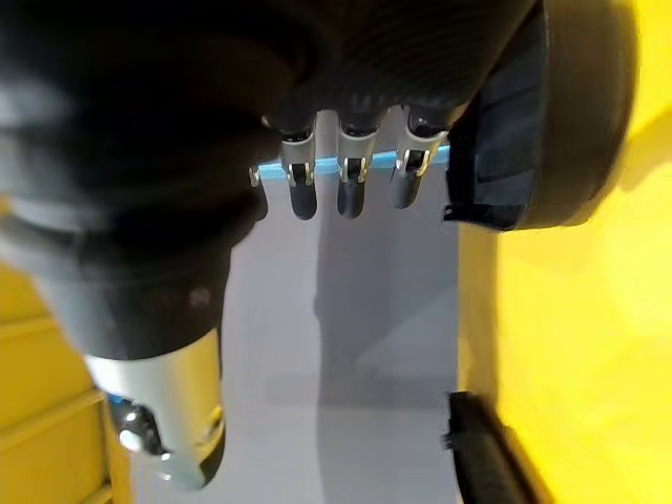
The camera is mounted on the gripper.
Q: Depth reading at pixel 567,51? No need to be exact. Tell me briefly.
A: Somewhere near 119 mm.
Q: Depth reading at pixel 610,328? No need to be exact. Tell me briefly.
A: Somewhere near 127 mm.
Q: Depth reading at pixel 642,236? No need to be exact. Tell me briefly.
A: Somewhere near 113 mm.
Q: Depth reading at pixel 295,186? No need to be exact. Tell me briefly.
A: Somewhere near 173 mm.
